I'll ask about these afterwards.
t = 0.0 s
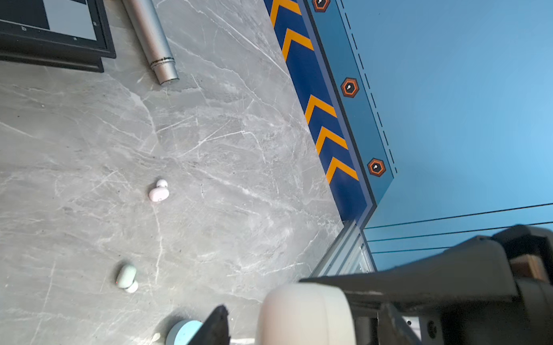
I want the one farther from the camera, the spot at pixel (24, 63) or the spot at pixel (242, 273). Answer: spot at pixel (242, 273)
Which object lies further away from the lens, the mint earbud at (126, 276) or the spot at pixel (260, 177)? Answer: spot at pixel (260, 177)
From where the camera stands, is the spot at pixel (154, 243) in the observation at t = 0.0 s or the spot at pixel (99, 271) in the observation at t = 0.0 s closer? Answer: spot at pixel (99, 271) in the observation at t = 0.0 s
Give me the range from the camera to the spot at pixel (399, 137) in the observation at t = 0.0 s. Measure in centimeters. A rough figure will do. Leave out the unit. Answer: 60
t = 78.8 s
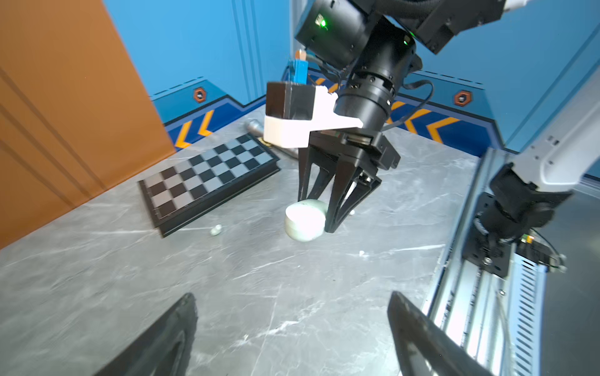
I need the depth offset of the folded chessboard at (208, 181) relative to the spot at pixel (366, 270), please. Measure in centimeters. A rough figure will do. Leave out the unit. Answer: 11
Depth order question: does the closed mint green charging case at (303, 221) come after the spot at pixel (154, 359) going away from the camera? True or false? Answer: True.
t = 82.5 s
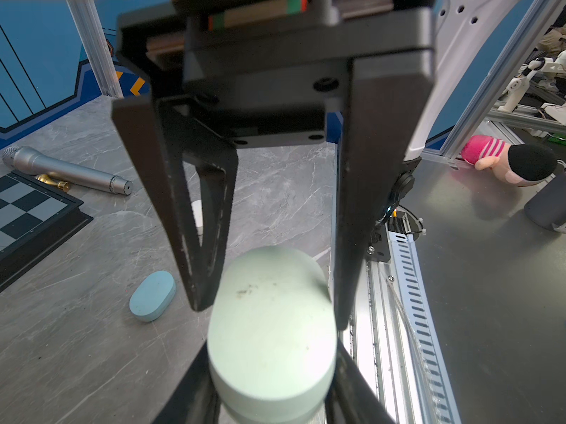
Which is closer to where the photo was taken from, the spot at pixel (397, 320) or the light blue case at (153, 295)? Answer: light blue case at (153, 295)
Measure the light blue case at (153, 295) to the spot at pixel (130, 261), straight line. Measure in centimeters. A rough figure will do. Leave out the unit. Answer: 9
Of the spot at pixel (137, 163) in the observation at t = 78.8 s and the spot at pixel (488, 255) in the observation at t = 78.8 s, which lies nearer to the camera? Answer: spot at pixel (488, 255) in the observation at t = 78.8 s
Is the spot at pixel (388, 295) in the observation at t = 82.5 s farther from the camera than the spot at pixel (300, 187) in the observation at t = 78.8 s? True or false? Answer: True.
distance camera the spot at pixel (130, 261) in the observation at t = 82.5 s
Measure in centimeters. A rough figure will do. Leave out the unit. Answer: 35
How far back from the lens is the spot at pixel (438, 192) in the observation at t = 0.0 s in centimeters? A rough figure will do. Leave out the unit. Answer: 59
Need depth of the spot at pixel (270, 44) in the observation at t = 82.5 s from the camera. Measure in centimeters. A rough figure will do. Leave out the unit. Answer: 6
